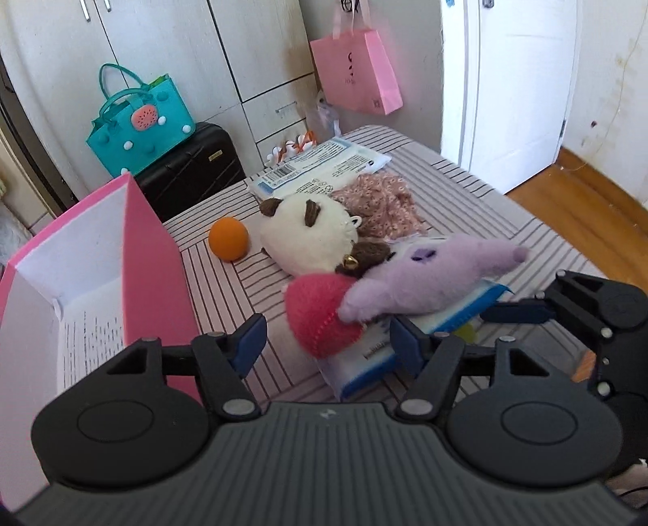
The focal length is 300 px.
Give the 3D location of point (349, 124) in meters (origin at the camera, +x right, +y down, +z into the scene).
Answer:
(0.091, -0.491, 1.121)

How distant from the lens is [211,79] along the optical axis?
0.887 meters

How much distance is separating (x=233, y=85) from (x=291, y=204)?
973mm

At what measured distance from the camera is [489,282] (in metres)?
0.172

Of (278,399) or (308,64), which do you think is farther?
(308,64)

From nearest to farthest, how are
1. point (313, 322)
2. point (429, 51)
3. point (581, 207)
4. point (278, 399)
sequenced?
point (313, 322) < point (278, 399) < point (429, 51) < point (581, 207)

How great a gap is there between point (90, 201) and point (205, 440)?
292mm

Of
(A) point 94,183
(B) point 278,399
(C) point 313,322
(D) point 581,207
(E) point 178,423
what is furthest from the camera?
(D) point 581,207

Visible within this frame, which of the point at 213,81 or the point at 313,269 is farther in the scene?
the point at 213,81

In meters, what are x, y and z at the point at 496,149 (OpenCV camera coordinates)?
(0.618, -0.362, 0.928)

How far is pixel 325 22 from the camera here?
86.4 cm

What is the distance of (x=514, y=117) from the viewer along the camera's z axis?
0.859 m

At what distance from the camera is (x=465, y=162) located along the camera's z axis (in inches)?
35.22

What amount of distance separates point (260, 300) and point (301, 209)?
0.300 feet

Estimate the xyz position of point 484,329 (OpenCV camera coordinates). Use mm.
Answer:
(121, 62, 203)

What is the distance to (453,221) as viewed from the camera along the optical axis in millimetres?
281

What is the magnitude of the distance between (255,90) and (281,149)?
29.1cm

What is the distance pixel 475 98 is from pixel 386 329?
2.757ft

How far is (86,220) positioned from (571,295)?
428 mm

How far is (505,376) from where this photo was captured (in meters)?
0.067

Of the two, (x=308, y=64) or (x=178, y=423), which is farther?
(x=308, y=64)

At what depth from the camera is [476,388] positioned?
7.11 inches

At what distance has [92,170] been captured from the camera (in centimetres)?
77.6
